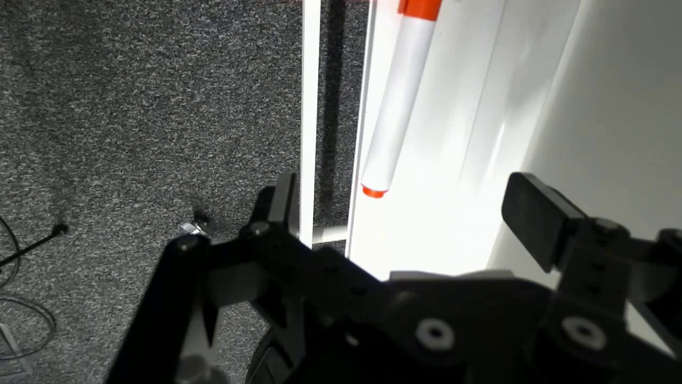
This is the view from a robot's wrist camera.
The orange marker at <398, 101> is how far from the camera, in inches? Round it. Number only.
7

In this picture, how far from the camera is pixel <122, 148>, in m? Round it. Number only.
0.80

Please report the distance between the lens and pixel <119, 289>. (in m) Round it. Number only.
0.97

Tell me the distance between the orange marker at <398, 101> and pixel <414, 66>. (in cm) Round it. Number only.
2

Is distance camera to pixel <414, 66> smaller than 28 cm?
Yes

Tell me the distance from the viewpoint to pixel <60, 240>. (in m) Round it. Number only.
0.86

